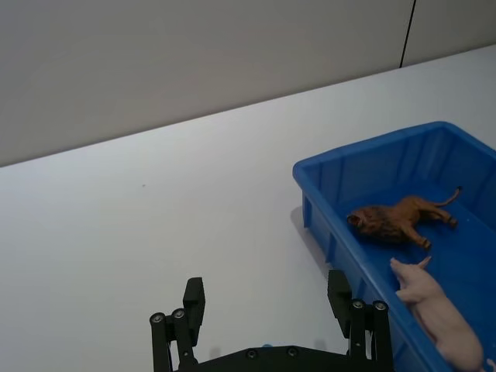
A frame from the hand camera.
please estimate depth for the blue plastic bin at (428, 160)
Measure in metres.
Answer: Roughly 0.326 metres.
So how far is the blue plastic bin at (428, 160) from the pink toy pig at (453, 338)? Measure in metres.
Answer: Best guess: 0.188 metres.
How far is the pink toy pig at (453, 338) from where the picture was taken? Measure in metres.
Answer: It's about 0.198 metres away.
